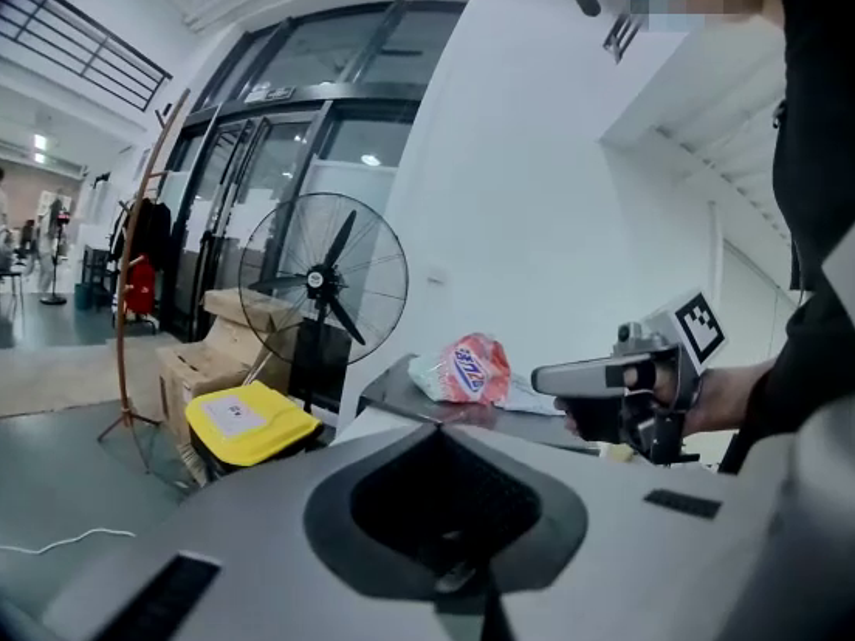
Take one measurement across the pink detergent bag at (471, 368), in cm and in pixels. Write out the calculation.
Actual size ≈ 28.2 cm
Edges: (409, 368), (508, 368)
Apparent size = 508 − 409 = 99 px
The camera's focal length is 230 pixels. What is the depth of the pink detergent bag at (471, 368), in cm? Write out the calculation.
Distance = focal length × actual size ÷ apparent size = 230 × 28.2 ÷ 99 = 65.5 cm
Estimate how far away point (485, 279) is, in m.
1.216
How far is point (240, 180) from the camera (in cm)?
169.1
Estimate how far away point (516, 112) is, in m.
1.162
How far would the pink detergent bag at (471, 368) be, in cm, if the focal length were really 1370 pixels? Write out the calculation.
Distance = focal length × actual size ÷ apparent size = 1370 × 28.2 ÷ 99 = 390.2 cm
